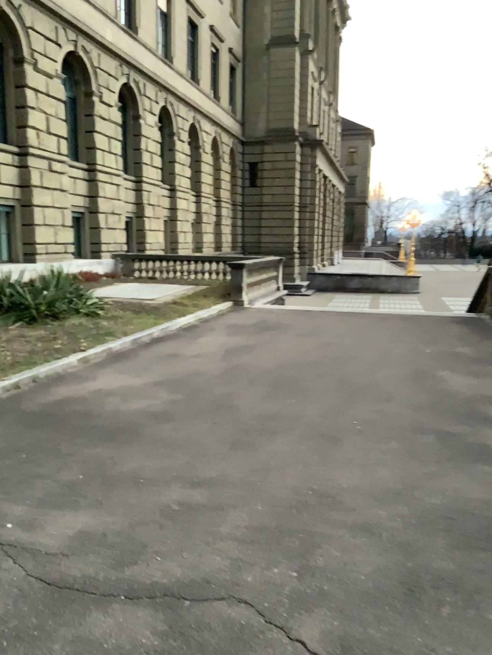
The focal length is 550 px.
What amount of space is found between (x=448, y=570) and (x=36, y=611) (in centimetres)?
191

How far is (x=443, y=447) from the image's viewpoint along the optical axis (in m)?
4.28

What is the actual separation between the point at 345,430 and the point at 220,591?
240cm

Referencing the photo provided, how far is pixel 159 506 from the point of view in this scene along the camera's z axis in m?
3.17

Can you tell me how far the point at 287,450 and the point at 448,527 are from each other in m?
1.35

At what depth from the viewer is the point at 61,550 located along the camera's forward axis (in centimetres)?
270

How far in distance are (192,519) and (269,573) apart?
0.62m

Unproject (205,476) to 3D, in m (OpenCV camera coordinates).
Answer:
(-0.26, 1.03, 3.61)

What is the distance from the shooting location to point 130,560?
2.64 m

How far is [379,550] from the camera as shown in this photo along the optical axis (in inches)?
111

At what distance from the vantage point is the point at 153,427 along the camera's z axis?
14.6ft

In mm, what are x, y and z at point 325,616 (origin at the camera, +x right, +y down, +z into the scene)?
(341, 1257, 2311)

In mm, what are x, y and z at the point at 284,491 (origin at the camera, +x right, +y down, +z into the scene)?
(250, 1083, 3451)

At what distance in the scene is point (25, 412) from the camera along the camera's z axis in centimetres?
478

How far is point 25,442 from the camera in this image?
407 cm

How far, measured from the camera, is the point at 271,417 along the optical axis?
192 inches
